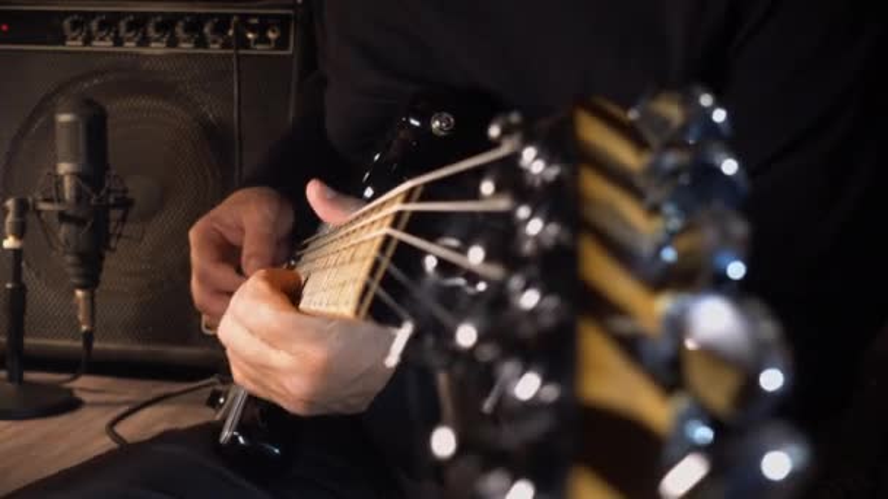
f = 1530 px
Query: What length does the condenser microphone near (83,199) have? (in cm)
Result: It's about 23.0 cm long.
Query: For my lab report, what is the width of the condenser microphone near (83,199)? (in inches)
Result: Around 1.8 in, I'd say.
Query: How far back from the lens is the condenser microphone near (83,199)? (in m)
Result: Depth: 1.531 m.
